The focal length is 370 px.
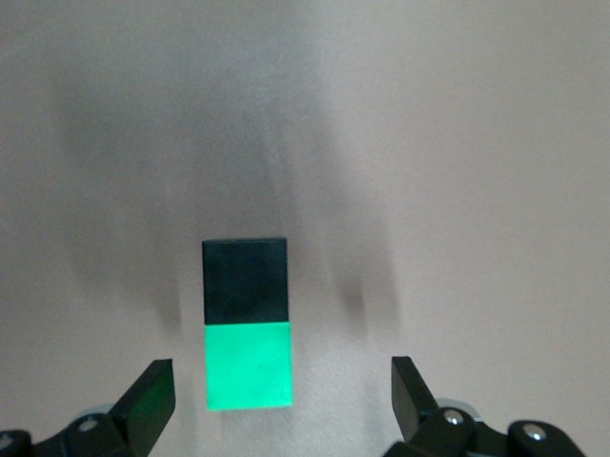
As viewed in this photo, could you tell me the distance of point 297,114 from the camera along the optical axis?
0.189m

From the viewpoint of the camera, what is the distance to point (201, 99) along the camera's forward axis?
185 millimetres

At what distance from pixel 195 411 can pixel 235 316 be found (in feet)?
0.231

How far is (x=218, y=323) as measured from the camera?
0.143m

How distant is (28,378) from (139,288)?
6.6 cm

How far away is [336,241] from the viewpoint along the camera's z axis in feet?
0.618

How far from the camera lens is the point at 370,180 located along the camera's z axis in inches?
7.53

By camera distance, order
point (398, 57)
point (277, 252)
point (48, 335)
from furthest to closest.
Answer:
point (398, 57)
point (48, 335)
point (277, 252)

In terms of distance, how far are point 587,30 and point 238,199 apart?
0.706ft

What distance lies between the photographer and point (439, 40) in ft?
0.648

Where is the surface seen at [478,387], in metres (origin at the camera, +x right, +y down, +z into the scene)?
(0.090, 0.083, 0.192)

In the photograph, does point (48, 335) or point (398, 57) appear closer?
point (48, 335)

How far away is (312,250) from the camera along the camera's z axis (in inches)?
7.37

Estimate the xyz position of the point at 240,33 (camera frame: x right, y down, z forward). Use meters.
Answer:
(-0.034, -0.101, 0.188)

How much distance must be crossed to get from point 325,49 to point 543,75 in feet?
0.400

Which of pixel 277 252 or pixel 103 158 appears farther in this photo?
pixel 103 158

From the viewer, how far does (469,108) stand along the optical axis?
7.78 inches

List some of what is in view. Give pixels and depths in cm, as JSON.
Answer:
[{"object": "black cube", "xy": [244, 277], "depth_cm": 14.5}, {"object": "bright green cube", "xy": [248, 367], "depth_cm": 14.4}]
